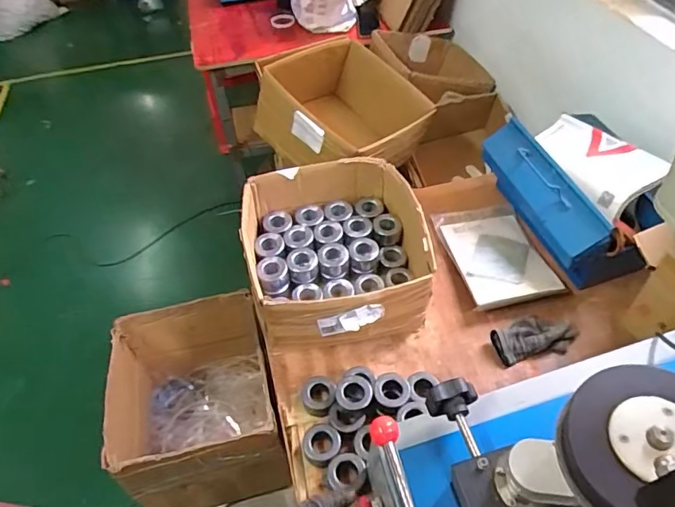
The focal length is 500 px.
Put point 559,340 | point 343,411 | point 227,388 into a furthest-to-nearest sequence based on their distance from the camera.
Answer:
1. point 227,388
2. point 559,340
3. point 343,411

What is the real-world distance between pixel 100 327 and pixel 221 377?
943 mm

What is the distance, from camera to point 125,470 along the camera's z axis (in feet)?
2.726

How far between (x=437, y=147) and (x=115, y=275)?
4.248 feet

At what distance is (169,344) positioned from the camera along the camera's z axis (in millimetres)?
1099

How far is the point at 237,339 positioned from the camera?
44.87 inches

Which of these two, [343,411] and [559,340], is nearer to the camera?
[343,411]

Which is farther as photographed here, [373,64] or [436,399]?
[373,64]

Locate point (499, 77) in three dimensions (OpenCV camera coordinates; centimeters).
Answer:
(57.1, -62.1, 176.0)

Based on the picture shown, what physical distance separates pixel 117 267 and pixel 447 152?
1312 millimetres

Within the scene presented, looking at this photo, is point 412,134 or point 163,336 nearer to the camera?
point 163,336

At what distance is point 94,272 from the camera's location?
1.937 meters

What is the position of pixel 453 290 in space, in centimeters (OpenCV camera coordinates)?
(24.6, 7.8, 105.4)

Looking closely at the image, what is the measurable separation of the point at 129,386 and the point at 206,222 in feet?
3.275

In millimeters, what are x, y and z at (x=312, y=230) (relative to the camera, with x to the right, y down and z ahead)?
(-52, -47, 1046)

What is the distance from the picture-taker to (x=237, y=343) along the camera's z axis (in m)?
1.152

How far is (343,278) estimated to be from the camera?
3.295ft

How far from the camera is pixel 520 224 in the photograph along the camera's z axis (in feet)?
3.801

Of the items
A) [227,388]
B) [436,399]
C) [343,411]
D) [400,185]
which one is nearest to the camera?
[436,399]

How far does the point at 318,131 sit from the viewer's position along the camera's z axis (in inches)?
42.17

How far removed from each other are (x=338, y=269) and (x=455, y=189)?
41.0 cm

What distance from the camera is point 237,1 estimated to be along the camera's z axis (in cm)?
181.9

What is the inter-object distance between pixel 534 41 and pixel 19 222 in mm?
2029
